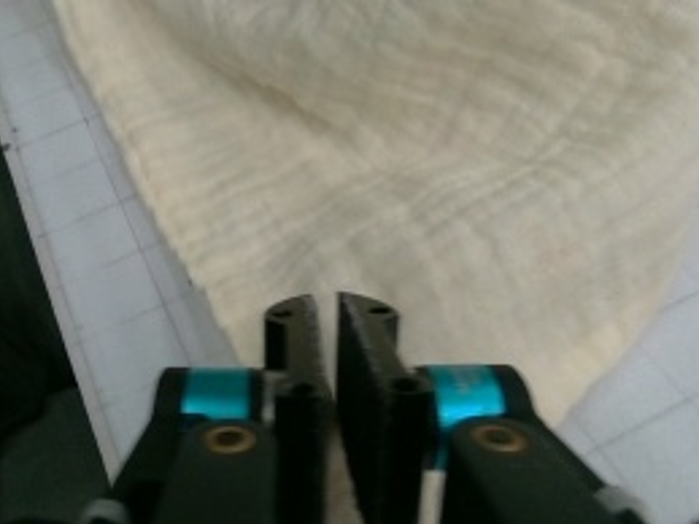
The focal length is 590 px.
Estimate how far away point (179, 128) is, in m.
0.170
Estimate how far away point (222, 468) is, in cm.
6.3
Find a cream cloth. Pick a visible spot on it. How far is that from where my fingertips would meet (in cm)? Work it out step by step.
Where the fingertips would meet: at (310, 357), depth ≈ 11.2 cm
Cream cloth: at (425, 155), depth ≈ 15.6 cm
Ahead = object depth − fingertip depth = 15.6 − 11.2 = 4.4 cm
Right of the fingertips ≈ 3.4 cm
Down from the fingertips ≈ -5.1 cm
Straight-line distance = √(ahead² + right² + down²) = √(4.4² + 3.4² + (-5.1)²) = 7.5 cm
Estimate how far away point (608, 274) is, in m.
0.130
